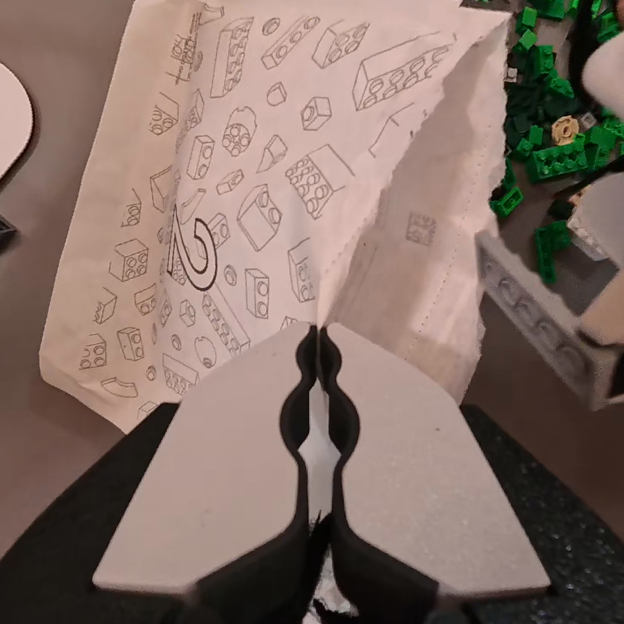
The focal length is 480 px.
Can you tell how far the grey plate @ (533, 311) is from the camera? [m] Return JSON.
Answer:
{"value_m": 0.102}
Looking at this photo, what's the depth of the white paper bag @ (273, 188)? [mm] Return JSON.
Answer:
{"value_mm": 161}
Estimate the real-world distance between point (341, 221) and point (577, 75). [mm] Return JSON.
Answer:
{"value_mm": 198}
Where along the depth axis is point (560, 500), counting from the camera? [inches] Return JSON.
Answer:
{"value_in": 2.9}
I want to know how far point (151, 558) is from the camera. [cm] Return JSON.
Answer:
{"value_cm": 6.4}
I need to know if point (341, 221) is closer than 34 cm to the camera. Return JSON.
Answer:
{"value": true}
